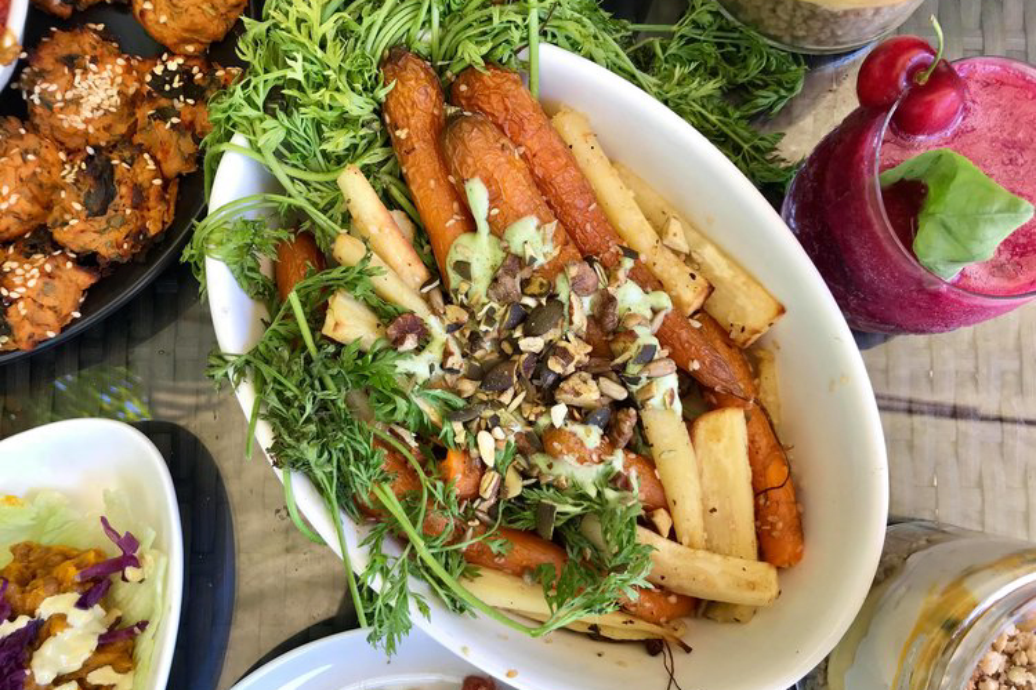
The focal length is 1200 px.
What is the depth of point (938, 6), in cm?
49.6
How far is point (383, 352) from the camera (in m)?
0.408
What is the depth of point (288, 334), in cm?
42.0
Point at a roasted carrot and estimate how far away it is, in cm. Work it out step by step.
Location: (578, 203)
Edge pixels: (473, 68), (743, 396)
Apparent size = √((743 - 473)² + (396 - 68)²) = 425 px
Real size ≈ 15.3 cm
Distance = focal length × real size / apparent size = 1200 × 15.3 / 425 = 43.2 cm
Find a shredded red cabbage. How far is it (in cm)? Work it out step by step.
Location: (115, 562)
Edge pixels: (89, 581), (133, 536)
Apparent size = √((133 - 89)² + (581 - 536)²) = 63 px
Real size ≈ 2.5 cm
Distance = focal length × real size / apparent size = 1200 × 2.5 / 63 = 47.6 cm
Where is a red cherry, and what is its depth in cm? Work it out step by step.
Location: (931, 104)
Edge pixels: (902, 133), (959, 75)
Apparent size = √((959 - 902)² + (133 - 75)²) = 81 px
Real size ≈ 2.7 cm
Distance = focal length × real size / apparent size = 1200 × 2.7 / 81 = 40.0 cm
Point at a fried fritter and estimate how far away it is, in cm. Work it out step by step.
Location: (113, 204)
Edge pixels: (58, 242), (159, 171)
Apparent size = √((159 - 58)² + (242 - 171)²) = 123 px
Real size ≈ 4.8 cm
Distance = focal length × real size / apparent size = 1200 × 4.8 / 123 = 46.8 cm
